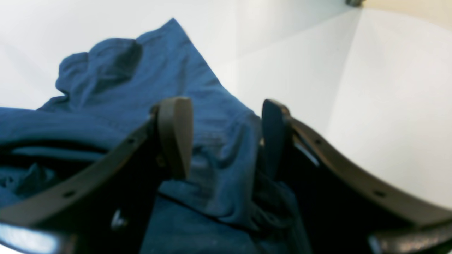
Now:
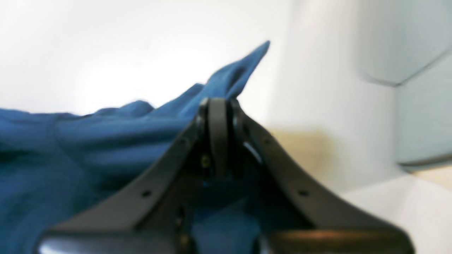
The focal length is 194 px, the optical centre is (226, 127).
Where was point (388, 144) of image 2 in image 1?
out of view
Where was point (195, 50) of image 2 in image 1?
out of view
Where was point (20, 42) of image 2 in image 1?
out of view
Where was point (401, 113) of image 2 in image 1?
out of view
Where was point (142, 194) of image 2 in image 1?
on the gripper
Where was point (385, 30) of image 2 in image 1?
out of view
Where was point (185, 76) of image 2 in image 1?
out of view
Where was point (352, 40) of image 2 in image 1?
out of view
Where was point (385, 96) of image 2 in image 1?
out of view
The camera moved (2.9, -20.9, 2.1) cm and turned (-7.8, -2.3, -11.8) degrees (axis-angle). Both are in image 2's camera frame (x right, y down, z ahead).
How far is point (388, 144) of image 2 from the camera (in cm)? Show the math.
Match in image 1: out of view, so can't triangulate
Depth ≈ 22.5 cm
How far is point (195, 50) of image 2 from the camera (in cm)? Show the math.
Match in image 1: out of view, so can't triangulate
Depth ≈ 25.4 cm
